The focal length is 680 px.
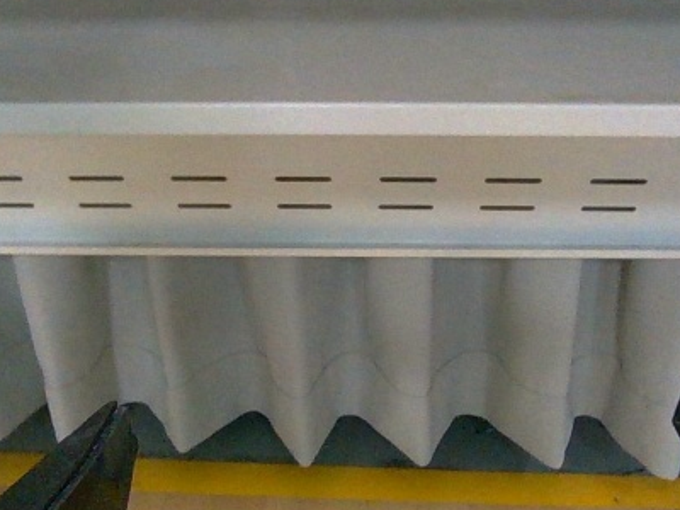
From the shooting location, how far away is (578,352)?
2.528 feet

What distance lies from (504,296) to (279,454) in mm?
344

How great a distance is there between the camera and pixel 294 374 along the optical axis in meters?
0.74

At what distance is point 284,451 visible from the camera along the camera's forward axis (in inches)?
33.23

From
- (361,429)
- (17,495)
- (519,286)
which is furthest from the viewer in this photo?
(361,429)

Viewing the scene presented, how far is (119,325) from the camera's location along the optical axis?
29.61 inches

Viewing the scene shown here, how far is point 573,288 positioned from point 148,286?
1.454 ft

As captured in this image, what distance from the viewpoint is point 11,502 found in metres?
0.07

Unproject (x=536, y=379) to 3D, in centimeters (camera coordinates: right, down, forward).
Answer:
(21.3, 13.6, 73.9)

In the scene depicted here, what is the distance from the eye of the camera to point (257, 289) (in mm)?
696

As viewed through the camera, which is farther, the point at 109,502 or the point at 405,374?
the point at 405,374

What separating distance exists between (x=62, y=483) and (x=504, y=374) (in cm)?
73.7

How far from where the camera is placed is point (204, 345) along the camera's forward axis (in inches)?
29.73

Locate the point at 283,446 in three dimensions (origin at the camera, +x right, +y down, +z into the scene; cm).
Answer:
(-7.2, 24.0, 84.7)

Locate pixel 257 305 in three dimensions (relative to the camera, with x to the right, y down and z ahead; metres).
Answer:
(-0.087, 0.053, 0.710)

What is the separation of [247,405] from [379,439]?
169 millimetres

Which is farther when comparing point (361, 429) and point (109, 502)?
point (361, 429)

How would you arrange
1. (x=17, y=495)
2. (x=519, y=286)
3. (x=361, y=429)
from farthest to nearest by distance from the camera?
(x=361, y=429), (x=519, y=286), (x=17, y=495)

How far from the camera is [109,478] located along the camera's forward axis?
0.291ft

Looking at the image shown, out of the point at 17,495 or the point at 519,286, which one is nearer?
the point at 17,495

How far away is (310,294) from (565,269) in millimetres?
255

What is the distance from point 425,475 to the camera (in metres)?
0.82

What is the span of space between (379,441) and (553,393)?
0.22m
